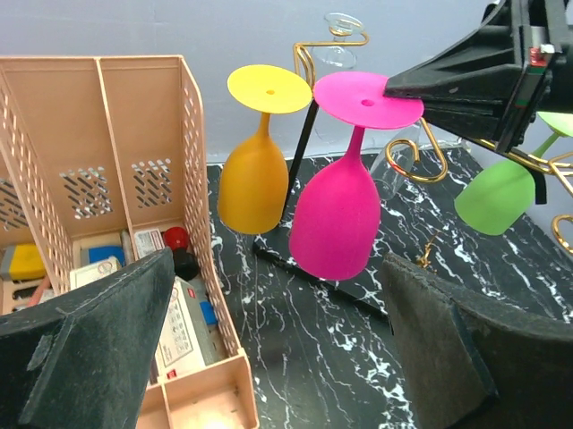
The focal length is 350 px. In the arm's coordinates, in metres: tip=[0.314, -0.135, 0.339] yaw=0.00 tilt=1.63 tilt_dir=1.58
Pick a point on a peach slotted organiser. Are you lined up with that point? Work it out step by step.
Peach slotted organiser: pixel (104, 155)
Spot straight below the gripper: below the picture
Offset right in the picture ≈ -0.180 m
Offset up in the picture ≈ 0.248 m
Picture right, in the arm's axes = (cos(yaw), sin(yaw)) = (cos(0.00), sin(0.00)) = (1.000, 0.000)
Picture up, in the arm's axes = (-sin(yaw), cos(yaw)) = (0.000, 1.000)
Move = offset right × picture right + offset up × picture up = -0.180 × (1.000, 0.000) + 0.248 × (0.000, 1.000) = (-0.180, 0.248) m
Goal = tip + move = (0.314, -0.135) + (-0.180, 0.248) = (0.134, 0.113) m
Distance to move = √((-0.180)² + 0.248²) = 0.306 m
Lined up (within 0.02 m)? 0.306 ≥ 0.02, so no
